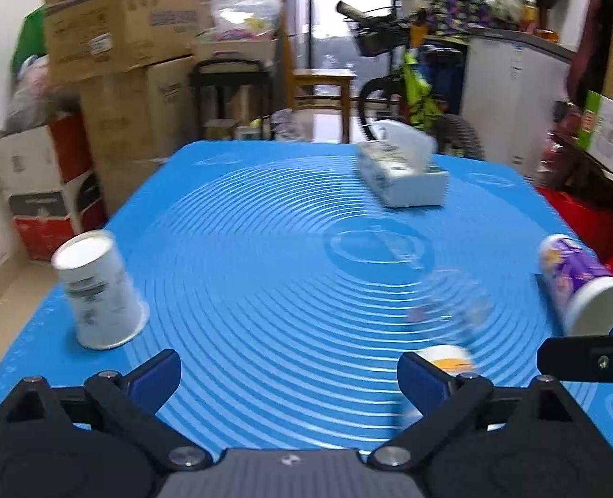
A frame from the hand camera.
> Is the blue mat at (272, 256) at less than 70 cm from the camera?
Yes.
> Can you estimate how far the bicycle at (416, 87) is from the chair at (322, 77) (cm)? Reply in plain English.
I get 76.9 cm.
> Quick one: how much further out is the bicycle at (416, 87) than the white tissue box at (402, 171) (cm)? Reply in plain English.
About 75.5 cm further away.
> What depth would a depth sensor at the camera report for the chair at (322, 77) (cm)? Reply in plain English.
Depth: 179.8 cm.
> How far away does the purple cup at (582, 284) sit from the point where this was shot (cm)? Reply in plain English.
Depth: 24.5 cm.
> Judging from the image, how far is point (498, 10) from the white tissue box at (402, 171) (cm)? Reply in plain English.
Somewhere around 171.1 cm.
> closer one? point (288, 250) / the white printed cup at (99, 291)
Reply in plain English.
The white printed cup at (99, 291), I think.
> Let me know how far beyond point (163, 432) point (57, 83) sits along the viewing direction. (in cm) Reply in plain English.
Roughly 58.7 cm farther from the camera.
